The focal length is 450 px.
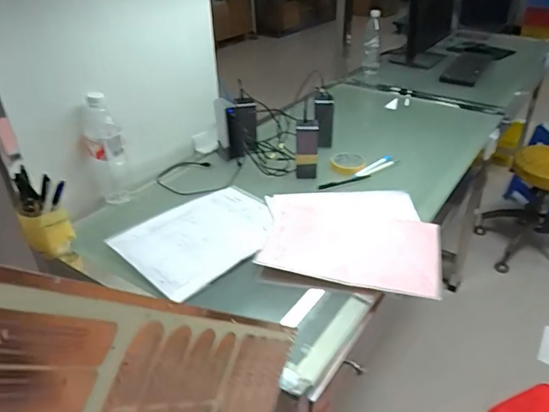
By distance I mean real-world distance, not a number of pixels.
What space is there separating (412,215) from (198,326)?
63.0 centimetres

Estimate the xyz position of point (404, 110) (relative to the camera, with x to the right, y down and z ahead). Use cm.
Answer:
(44.1, -32.4, 150.5)

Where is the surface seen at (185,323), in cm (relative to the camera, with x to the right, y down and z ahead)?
(-6.8, 9.1, 35.2)

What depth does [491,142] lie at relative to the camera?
134.2 cm

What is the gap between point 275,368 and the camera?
0.47 metres

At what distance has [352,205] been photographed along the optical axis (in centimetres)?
90.1

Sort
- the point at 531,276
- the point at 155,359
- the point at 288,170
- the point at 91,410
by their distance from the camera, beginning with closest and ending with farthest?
1. the point at 91,410
2. the point at 155,359
3. the point at 288,170
4. the point at 531,276

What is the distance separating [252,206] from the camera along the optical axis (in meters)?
0.96

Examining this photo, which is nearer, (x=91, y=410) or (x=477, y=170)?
(x=91, y=410)

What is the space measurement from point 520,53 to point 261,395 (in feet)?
6.80

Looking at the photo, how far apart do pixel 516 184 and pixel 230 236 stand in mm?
2101

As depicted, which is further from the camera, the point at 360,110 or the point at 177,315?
the point at 360,110

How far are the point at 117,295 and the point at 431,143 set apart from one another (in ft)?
4.36

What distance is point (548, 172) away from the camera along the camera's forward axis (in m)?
1.70

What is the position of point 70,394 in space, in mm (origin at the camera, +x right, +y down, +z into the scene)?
(-123, 114, 282)

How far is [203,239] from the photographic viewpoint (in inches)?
33.76

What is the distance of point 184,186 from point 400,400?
1.34 meters

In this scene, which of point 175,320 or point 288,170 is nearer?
point 175,320

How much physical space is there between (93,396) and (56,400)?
0.02m

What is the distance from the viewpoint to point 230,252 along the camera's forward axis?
32.02 inches

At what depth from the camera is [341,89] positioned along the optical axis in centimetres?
162.6

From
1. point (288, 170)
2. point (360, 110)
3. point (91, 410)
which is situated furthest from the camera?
point (360, 110)

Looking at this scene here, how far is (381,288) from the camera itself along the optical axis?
712 mm
